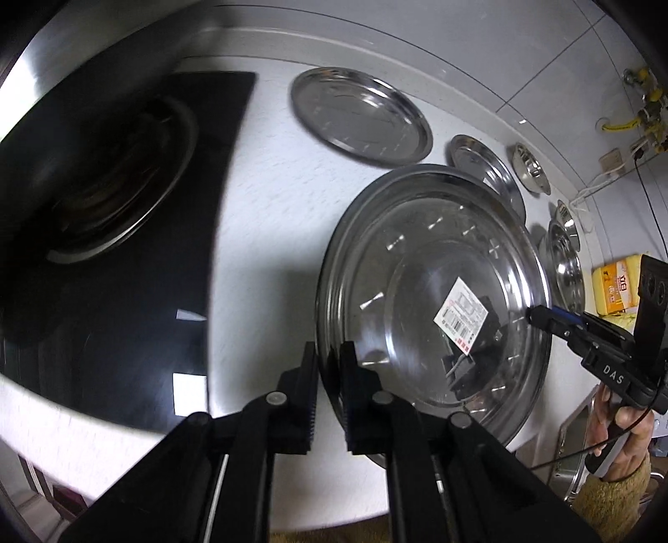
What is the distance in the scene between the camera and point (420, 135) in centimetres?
30.4

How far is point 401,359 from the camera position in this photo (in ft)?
0.514

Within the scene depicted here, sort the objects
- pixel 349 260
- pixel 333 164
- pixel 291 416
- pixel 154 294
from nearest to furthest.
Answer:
pixel 291 416, pixel 349 260, pixel 154 294, pixel 333 164

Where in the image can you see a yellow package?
(614, 287)

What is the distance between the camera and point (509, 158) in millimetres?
412

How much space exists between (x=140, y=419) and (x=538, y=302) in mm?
365

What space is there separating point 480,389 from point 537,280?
116mm

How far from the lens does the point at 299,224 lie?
8.96 inches

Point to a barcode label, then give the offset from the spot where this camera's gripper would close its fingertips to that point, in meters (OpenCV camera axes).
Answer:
(462, 315), offset (0.099, -0.010, 0.043)

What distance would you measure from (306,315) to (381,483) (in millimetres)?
183

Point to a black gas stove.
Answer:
(104, 200)

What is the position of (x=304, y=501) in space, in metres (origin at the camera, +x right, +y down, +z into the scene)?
(-0.023, 0.197, 0.166)

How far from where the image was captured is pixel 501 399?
0.163 m

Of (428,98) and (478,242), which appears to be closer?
(478,242)

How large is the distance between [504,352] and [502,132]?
48.8cm

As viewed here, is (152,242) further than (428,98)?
No

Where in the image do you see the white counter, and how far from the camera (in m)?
(267, 200), 0.224 m

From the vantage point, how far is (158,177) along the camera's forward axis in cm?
18.9

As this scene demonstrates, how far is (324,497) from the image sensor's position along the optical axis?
0.564 ft

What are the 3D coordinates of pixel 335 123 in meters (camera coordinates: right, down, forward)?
(0.005, -0.195, 0.271)

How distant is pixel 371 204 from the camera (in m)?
0.155
